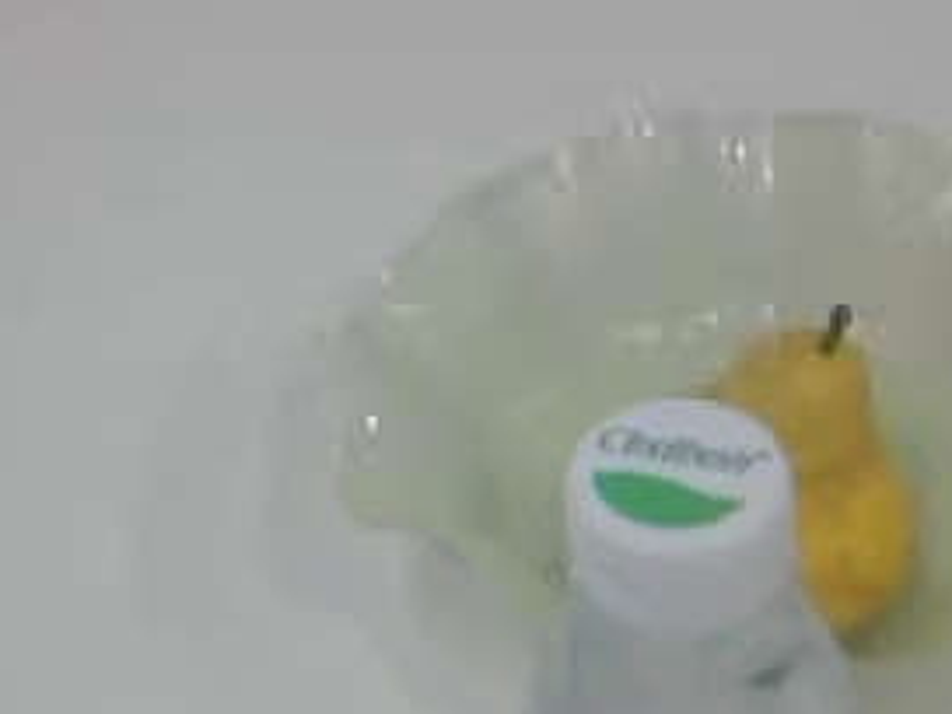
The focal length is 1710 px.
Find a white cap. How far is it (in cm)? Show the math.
Location: (677, 484)
Edge pixels: (567, 524), (794, 506)
Size in the image = √((794 - 567)² + (524 - 506)²) = 228 px
Physical size ≈ 3.1 cm
Depth = focal length · physical size / size in the image = 1710 · 3.1 / 228 = 23.2 cm
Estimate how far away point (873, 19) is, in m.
0.65
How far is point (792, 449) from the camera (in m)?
0.39
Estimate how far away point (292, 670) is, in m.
0.45
